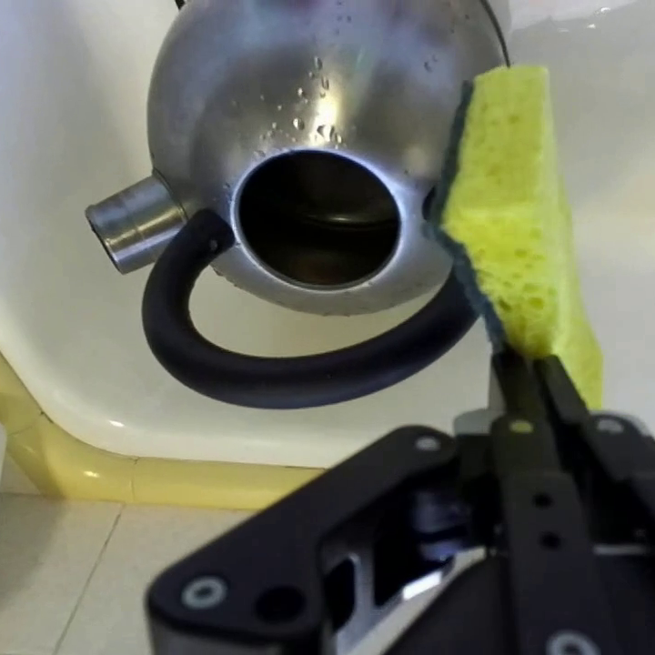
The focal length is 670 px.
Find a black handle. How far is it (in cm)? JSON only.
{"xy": [270, 383], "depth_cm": 21.2}
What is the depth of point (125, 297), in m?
0.42
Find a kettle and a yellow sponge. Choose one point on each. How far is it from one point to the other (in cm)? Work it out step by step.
Kettle: pixel (307, 87), depth ≈ 28.1 cm
Yellow sponge: pixel (504, 215), depth ≈ 13.7 cm
Difference across the image ≈ 9.9 cm
Depth difference = 28.1 - 13.7 = 14.4 cm
Distance = √(difference across the image² + depth difference²) = √(9.9² + 14.4²) = 17.5 cm
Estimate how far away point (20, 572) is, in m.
0.39
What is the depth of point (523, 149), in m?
0.15
